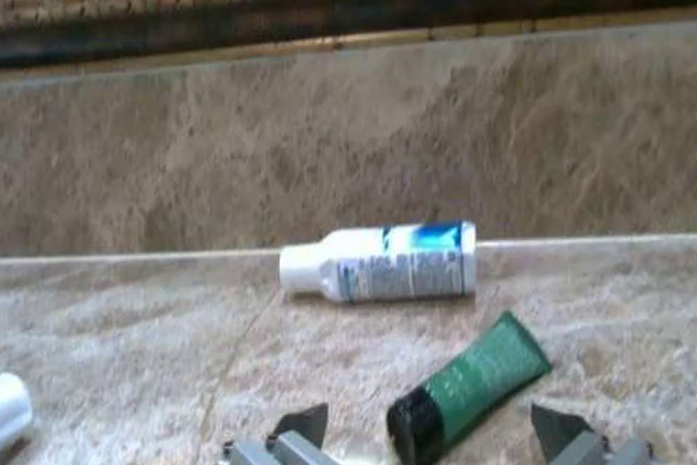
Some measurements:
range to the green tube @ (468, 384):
0.226 meters.
